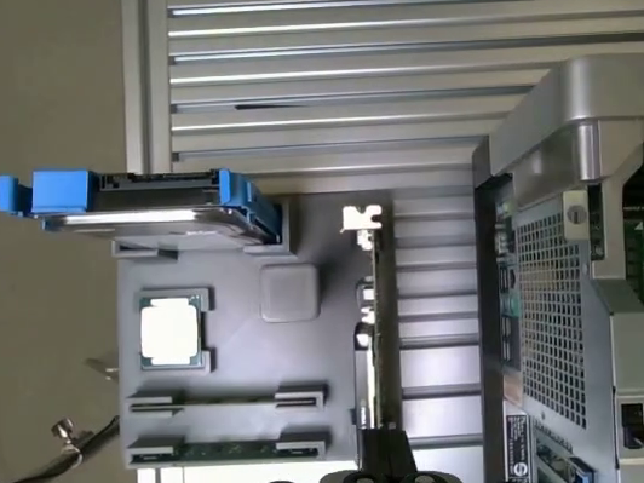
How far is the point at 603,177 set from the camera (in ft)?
0.70

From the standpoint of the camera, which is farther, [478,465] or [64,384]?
[64,384]

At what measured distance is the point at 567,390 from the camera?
0.24m

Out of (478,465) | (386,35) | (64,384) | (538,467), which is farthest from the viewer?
(64,384)

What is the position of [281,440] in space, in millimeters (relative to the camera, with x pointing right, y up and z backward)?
(-30, -147, -348)

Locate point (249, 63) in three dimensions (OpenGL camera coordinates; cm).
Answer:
(-5.9, 14.7, -40.3)

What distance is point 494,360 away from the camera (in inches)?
13.79

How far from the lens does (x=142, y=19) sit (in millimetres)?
409

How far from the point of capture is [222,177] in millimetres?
222

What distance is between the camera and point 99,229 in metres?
0.25

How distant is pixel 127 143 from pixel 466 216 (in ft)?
0.92

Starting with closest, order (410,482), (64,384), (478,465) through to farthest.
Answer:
1. (410,482)
2. (478,465)
3. (64,384)

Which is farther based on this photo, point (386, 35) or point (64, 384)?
point (64, 384)

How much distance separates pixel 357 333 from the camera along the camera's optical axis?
11.70 inches

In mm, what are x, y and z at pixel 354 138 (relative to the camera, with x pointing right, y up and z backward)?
(26, 83, -391)

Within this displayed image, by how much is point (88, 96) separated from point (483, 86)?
123.1cm

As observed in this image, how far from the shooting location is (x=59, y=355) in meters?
1.25

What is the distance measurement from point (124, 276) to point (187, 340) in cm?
7.4

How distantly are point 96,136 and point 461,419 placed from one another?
125.6cm

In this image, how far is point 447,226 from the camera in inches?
14.90

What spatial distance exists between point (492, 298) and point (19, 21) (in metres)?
1.52

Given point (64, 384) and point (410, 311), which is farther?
point (64, 384)

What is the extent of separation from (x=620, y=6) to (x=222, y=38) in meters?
0.33
